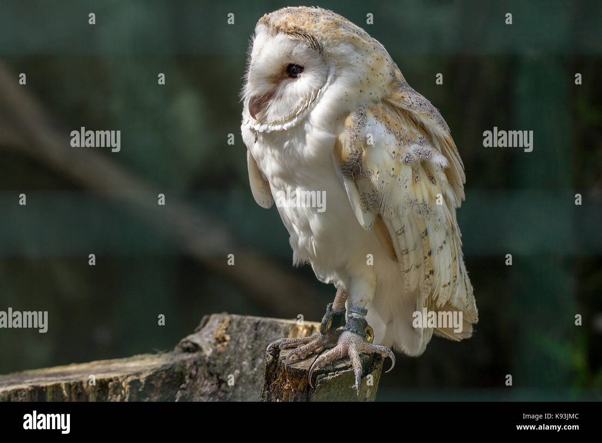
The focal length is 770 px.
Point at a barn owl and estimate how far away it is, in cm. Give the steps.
Pixel: (361, 185)
Edges: (295, 10), (416, 354)
Span in pixels = √((416 - 295)² + (354 - 10)²) = 365 px
Real span ≈ 32.0 cm
Distance = focal length · real span / span in pixels = 770 · 32.0 / 365 = 67.5 cm
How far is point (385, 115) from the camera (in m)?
0.664
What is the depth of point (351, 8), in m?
0.891
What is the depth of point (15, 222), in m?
0.865
